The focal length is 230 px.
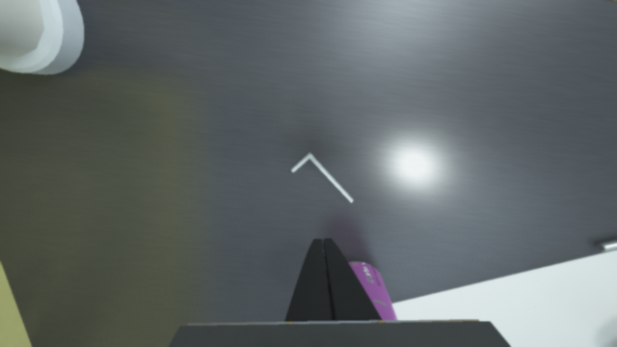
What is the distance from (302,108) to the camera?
0.217 metres

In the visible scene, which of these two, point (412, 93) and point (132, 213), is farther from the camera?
point (132, 213)

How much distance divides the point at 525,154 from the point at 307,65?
0.754 ft

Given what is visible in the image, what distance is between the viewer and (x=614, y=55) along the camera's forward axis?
0.202 m

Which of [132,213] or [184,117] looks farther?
[132,213]

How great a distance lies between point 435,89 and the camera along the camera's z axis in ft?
0.693

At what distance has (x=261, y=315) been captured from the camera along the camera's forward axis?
29.9cm

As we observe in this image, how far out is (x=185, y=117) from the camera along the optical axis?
0.220m

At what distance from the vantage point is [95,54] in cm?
20.4

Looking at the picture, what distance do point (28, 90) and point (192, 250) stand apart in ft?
0.693

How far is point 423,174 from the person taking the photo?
23.7cm

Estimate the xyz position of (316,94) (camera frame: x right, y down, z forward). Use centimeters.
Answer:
(0.7, -7.2, 21.3)

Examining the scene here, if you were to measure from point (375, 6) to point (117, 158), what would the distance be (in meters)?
0.277

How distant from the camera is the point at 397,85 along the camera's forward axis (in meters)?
0.210

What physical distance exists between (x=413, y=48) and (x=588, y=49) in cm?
15.0

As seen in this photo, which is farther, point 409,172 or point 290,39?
point 409,172

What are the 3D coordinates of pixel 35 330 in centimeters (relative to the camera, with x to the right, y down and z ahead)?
(-36.0, 20.7, 30.9)

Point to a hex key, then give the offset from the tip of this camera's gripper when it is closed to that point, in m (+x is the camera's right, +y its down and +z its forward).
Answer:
[324,172], offset (0.006, -0.047, 0.076)
